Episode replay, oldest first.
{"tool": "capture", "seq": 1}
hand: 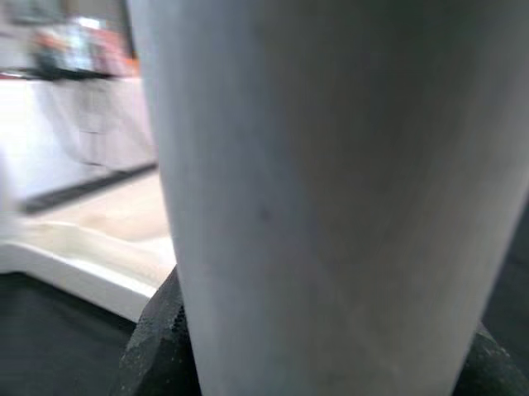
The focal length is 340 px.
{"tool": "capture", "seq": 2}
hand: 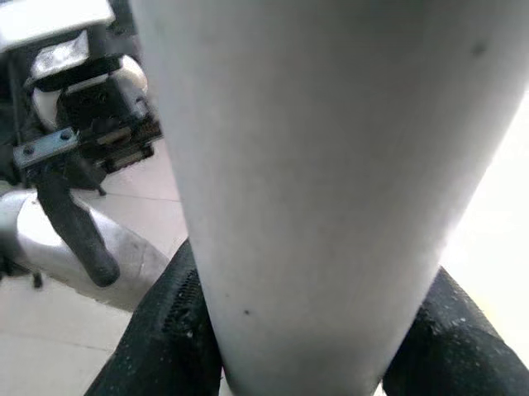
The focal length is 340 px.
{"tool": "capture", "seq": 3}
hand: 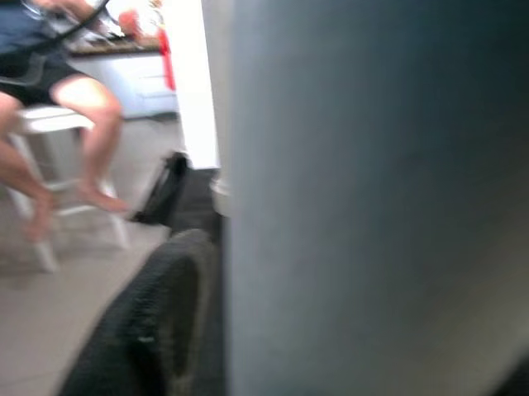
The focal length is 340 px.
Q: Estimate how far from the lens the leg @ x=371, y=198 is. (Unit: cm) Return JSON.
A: {"result_cm": 5.8}
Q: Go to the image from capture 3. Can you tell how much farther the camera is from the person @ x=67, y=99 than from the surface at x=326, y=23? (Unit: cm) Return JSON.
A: {"result_cm": 86.8}
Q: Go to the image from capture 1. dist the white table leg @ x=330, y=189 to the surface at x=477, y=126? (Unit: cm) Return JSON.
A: {"result_cm": 2.1}
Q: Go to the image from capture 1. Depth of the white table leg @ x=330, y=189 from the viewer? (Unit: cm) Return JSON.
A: {"result_cm": 4.6}
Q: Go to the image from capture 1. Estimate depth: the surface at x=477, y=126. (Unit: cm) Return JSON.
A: {"result_cm": 4.4}
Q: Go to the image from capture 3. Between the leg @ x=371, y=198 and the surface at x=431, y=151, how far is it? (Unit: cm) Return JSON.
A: {"result_cm": 1.2}
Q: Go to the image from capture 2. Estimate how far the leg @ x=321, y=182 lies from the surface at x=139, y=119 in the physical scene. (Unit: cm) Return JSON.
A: {"result_cm": 14.7}
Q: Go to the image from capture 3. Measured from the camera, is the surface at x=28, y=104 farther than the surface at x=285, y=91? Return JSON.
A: {"result": true}
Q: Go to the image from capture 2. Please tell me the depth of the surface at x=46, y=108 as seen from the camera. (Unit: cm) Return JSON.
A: {"result_cm": 16.3}
